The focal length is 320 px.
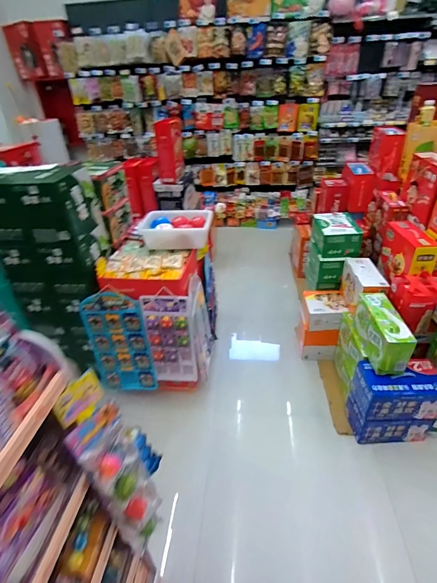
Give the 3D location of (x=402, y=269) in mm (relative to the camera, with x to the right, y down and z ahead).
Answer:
(883, -106, 1513)

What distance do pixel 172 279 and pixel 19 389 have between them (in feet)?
3.11

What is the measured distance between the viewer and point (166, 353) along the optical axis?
5.079 feet

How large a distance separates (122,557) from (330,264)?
157.1 centimetres

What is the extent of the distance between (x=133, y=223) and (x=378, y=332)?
4.578ft

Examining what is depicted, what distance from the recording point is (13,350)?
49.6 cm

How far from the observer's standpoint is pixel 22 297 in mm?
1556

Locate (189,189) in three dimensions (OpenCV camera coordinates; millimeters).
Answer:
(-237, -841, 2606)

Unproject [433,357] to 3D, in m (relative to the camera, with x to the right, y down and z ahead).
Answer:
(0.970, 0.298, 1.422)

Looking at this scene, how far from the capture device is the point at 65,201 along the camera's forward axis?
4.325ft

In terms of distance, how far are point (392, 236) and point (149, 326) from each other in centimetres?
130.1

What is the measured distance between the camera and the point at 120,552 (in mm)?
887

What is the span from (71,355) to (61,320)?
201 mm

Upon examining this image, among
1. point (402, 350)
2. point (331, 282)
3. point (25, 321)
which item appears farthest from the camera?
point (331, 282)

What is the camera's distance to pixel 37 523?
0.58 metres

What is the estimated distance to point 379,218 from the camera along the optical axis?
1.84 metres

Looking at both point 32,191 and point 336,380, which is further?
point 336,380

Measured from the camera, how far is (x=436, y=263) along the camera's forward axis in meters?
1.49

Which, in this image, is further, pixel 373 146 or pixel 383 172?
pixel 373 146

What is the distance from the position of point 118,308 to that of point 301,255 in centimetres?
154.4

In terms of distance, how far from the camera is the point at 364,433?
1.45 metres

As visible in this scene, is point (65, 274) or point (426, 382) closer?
point (426, 382)

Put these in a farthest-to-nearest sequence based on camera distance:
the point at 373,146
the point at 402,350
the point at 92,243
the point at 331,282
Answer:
1. the point at 373,146
2. the point at 331,282
3. the point at 92,243
4. the point at 402,350
